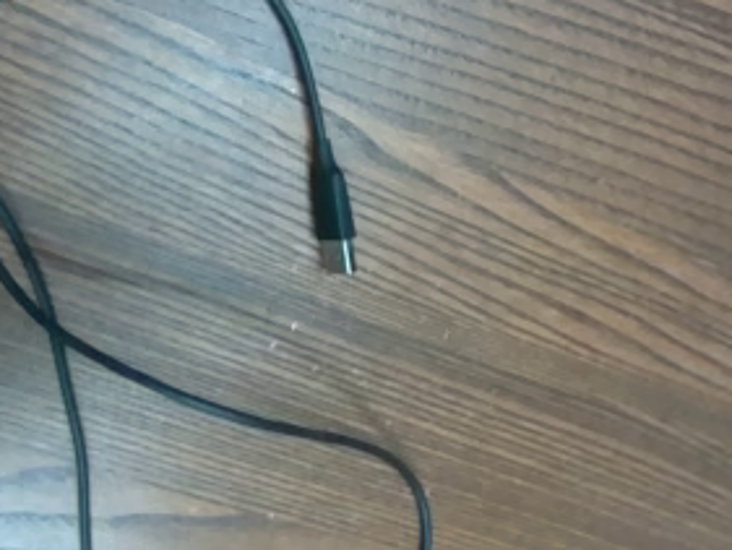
The range from the camera to the spot at (345, 40) is 31 cm.
The actual distance between the spot at (345, 40) and the spot at (178, 188) is close to 8 cm.
In this photo, of the spot at (535, 512) and the spot at (100, 293), the more distant one is the spot at (535, 512).
The scene depth at the spot at (449, 157) is 33 cm.
The spot at (483, 152) sits 34 cm from the camera.
Taking depth into account, the spot at (449, 157) and the spot at (100, 293) are 14 cm apart.
From the spot at (535, 512) to the spot at (483, 152) it is 16 cm.
Looking through the camera, the spot at (457, 9) is about 32 cm away.
